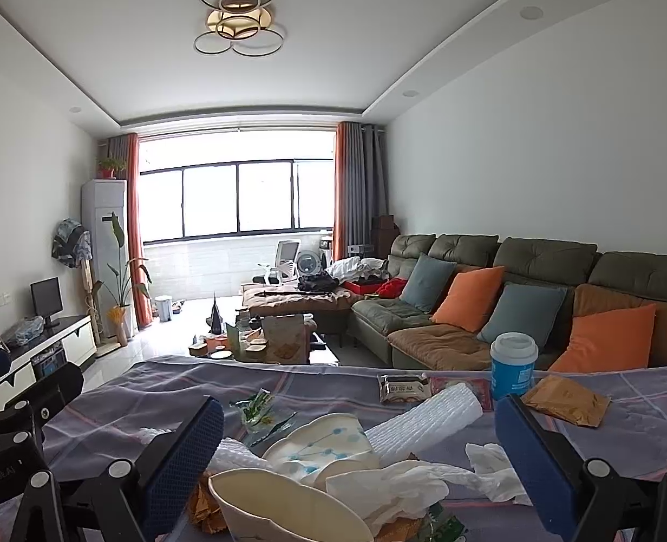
**whats closer to the camera the surface at x=215, y=524 or the surface at x=400, y=384
Format: JSON**
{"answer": "surface at x=215, y=524"}

**What is the depth value of the surface at x=372, y=300 in metres? Format: JSON**
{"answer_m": 2.45}

**What is the depth value of the surface at x=272, y=113 in metres? Format: JSON**
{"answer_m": 3.36}

